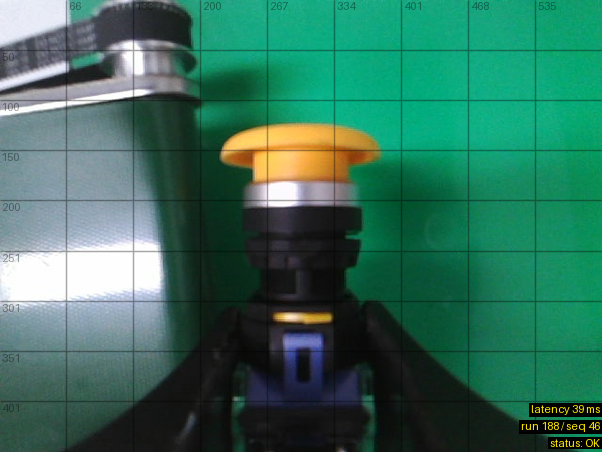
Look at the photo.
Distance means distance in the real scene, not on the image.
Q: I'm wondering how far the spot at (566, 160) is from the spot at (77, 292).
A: Somewhere around 7.5 inches.
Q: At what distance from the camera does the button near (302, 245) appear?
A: Approximately 3.8 inches.
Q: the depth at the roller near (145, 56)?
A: I'd say 5.2 inches.
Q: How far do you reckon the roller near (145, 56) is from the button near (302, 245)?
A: Roughly 3.0 inches in a straight line.
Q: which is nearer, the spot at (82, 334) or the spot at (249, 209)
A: The spot at (249, 209), by the look of it.
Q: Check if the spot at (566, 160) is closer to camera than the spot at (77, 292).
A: no
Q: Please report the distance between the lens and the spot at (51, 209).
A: About 5.1 inches.
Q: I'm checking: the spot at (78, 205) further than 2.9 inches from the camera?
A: yes
